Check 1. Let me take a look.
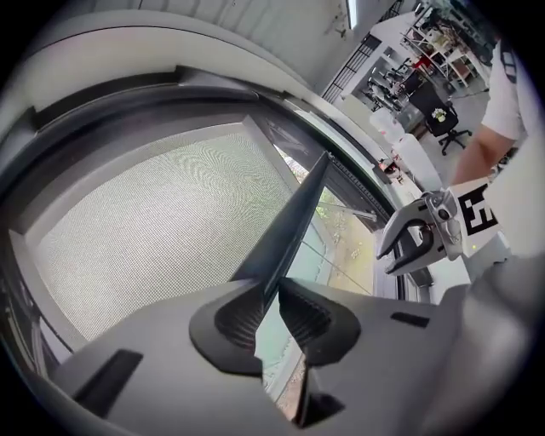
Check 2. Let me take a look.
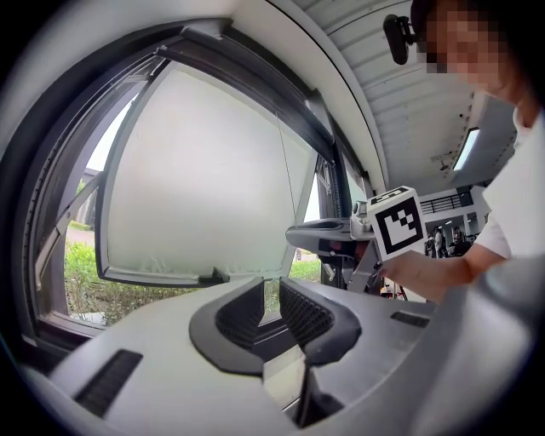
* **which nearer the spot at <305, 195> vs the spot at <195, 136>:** the spot at <195, 136>
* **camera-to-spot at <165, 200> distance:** 13 inches
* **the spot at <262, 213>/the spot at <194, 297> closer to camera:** the spot at <194, 297>
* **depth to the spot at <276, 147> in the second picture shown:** 22 inches
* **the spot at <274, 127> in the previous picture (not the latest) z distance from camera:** 18 inches
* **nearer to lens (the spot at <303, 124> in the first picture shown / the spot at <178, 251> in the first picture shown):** the spot at <178, 251> in the first picture shown
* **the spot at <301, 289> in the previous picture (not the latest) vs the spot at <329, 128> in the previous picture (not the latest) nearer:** the spot at <301, 289> in the previous picture (not the latest)
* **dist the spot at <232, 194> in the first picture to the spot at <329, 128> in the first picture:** 77 inches
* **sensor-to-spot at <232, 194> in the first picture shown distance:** 15 inches
